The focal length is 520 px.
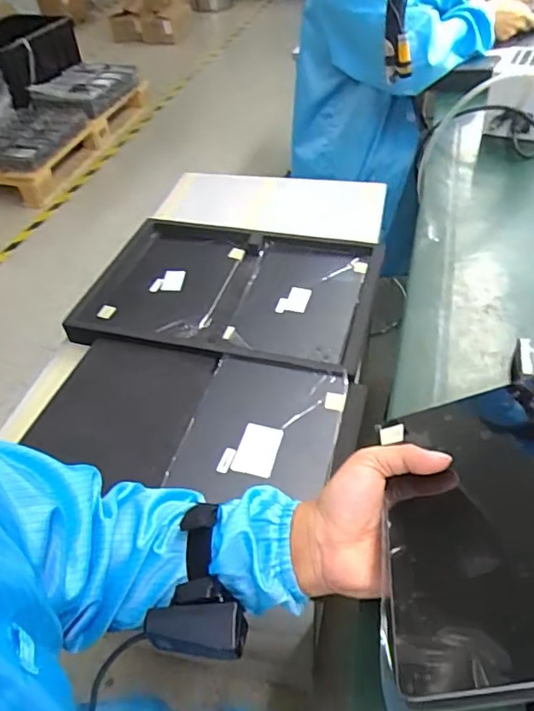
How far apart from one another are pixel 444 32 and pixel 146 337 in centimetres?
80.5

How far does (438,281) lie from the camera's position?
62.4 cm

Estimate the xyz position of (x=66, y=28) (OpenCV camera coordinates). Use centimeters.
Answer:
(-85.8, -140.3, 220.1)

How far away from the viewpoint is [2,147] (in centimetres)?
187.4

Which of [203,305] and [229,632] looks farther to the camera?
[203,305]

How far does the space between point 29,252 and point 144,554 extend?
1690mm

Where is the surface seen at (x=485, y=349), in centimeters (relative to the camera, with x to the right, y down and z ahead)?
(23.0, -0.7, 54.4)

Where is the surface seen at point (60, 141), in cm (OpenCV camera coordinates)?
(-76.2, -79.0, 189.8)

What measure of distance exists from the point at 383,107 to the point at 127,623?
1065mm

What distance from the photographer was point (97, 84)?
2.113m

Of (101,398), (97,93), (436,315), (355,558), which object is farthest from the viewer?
(97,93)

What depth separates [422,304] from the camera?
0.594 metres

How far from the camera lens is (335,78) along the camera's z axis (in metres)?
1.082

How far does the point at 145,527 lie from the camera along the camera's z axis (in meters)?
0.410

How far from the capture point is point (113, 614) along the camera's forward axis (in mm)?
401

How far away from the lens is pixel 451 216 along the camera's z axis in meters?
0.717

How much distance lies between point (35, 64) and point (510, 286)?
7.435 feet

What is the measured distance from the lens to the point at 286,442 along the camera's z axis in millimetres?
584

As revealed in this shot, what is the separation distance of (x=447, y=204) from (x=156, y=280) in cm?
44.6

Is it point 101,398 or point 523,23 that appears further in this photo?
point 523,23

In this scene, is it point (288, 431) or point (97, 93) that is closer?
point (288, 431)

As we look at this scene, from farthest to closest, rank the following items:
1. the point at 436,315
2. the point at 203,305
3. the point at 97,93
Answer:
the point at 97,93 > the point at 203,305 > the point at 436,315

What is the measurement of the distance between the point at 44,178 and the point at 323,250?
1.446m
